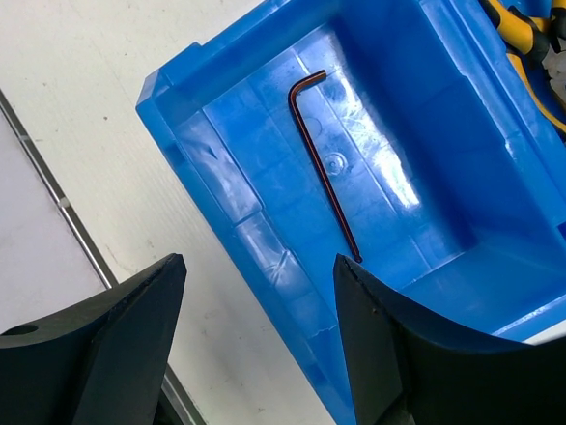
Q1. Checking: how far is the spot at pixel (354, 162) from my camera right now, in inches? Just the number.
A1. 11.4

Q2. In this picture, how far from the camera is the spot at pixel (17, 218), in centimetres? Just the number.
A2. 32.0

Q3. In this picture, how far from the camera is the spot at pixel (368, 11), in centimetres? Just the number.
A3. 23.0

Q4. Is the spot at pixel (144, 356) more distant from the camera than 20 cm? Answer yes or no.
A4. No

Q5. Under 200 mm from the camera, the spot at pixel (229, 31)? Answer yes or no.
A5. No

